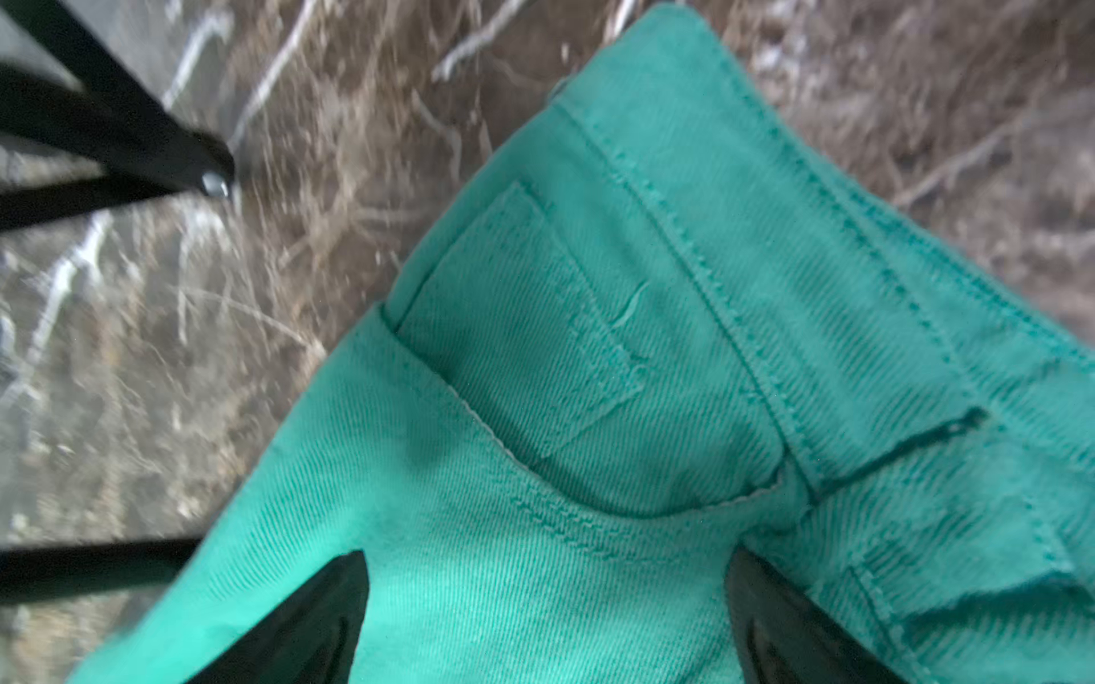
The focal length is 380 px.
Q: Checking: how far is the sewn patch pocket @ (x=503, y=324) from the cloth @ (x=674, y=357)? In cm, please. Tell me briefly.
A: Measured point to point, the sewn patch pocket @ (x=503, y=324) and the cloth @ (x=674, y=357) are 4.6 cm apart.
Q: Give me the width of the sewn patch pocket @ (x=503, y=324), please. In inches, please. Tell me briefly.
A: The true width of the sewn patch pocket @ (x=503, y=324) is 2.5 in.
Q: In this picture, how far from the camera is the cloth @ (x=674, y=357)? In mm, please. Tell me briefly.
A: The camera is separated from the cloth @ (x=674, y=357) by 95 mm.
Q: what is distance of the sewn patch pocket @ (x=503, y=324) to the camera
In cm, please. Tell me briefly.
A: From the viewpoint of this photo, the sewn patch pocket @ (x=503, y=324) is 10.8 cm away.
